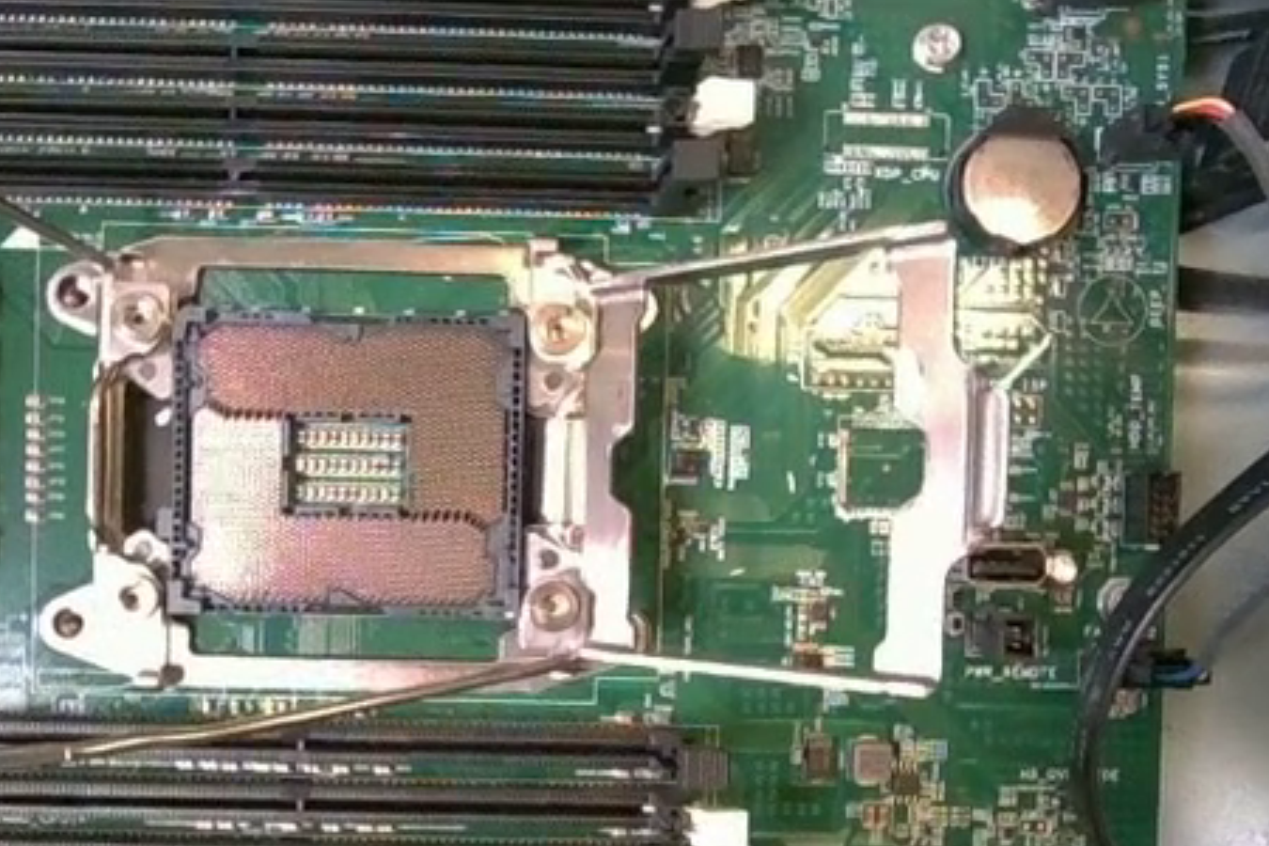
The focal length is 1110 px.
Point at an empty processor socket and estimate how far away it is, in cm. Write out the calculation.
Pixel: (336, 455)
Opposite edges: (176, 458), (520, 465)
Size in the image = √((520 − 176)² + (465 − 458)²) = 344 px
True size ≈ 5.8 cm
Depth = focal length × true size / size in the image = 1110 × 5.8 / 344 = 18.7 cm
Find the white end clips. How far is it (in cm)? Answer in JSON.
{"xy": [723, 836], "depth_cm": 17.4}
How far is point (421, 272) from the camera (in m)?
0.189
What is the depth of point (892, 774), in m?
0.194
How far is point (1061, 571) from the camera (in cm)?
18.1
